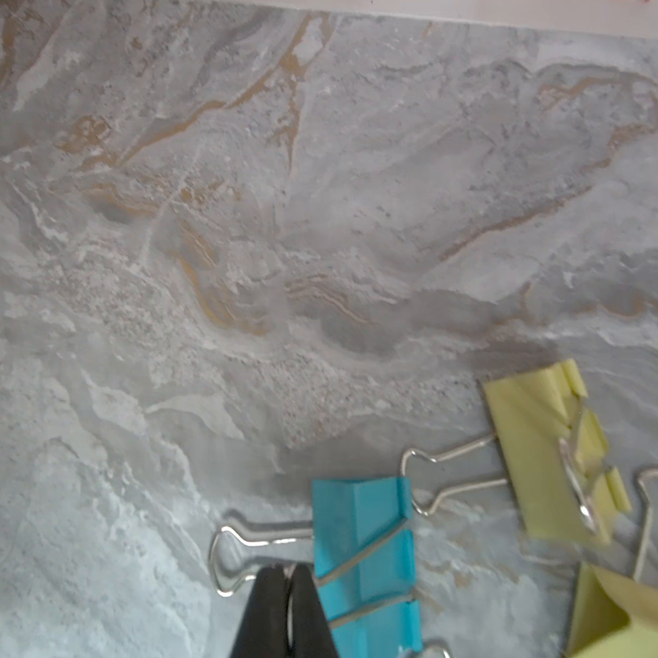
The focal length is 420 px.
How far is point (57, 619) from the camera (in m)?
0.15
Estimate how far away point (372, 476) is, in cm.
15.1
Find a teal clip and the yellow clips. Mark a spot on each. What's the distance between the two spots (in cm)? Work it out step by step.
Teal clip: pixel (364, 564), depth ≈ 13.4 cm
Yellow clips: pixel (548, 448), depth ≈ 13.7 cm
Difference in the image plane ≈ 7.0 cm
Depth difference = 13.7 - 13.4 = 0.3 cm
Total distance = √(difference in the image plane² + depth difference²) = √(7.0² + 0.3²) = 7.0 cm
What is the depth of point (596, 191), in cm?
16.9
